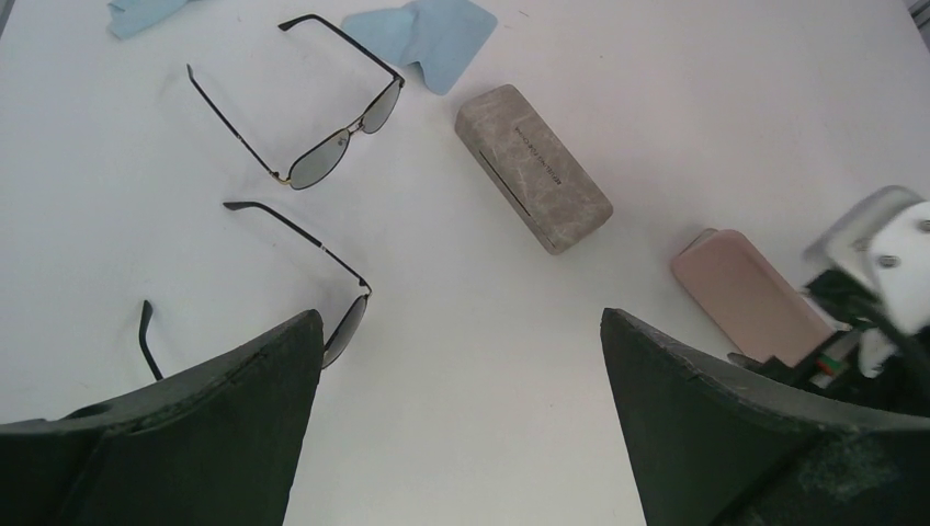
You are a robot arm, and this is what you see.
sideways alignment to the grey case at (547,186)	right 2.8 inches
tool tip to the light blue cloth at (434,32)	16.9 inches
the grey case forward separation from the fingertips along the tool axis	9.2 inches
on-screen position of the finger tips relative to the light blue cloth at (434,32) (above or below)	below
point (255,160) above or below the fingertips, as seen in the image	above
